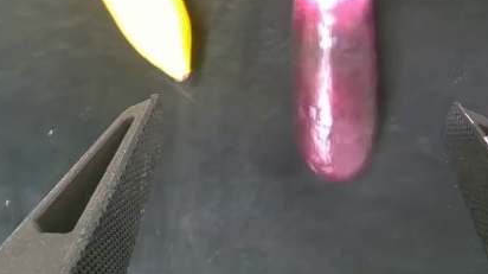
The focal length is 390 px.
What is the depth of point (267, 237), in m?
0.256
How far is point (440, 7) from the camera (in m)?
0.207
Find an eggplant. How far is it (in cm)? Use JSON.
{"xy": [333, 23], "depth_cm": 17.0}
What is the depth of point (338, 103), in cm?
18.2
